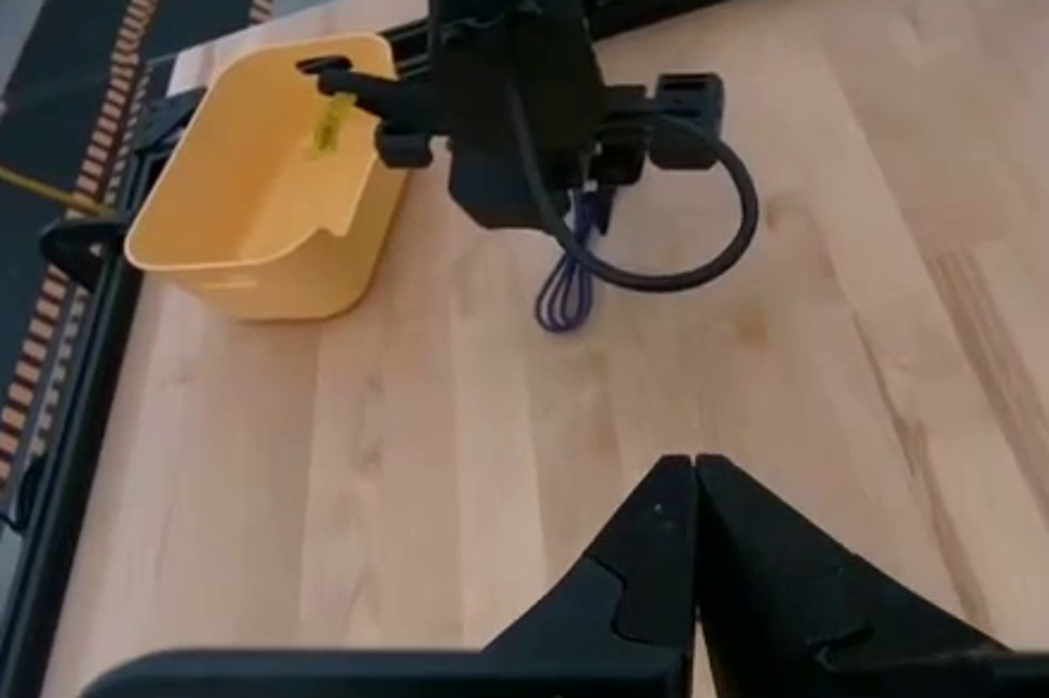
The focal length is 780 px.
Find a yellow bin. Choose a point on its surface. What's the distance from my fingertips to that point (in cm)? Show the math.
Where the fingertips would meet: pixel (691, 503), depth: about 11.0 cm
Yellow bin: pixel (261, 225), depth: about 57.8 cm
Ahead = object depth - fingertip depth = 57.8 - 11.0 = 46.8 cm
Right of the fingertips: about -27.9 cm
Down from the fingertips: about -12.6 cm
Straight-line distance = sqrt(ahead^2 + right^2 + down^2) = sqrt(46.8^2 + (-27.9)^2 + (-12.6)^2) = 55.9 cm
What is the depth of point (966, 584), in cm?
33.8
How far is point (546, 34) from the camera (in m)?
0.27
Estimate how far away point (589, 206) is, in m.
0.50
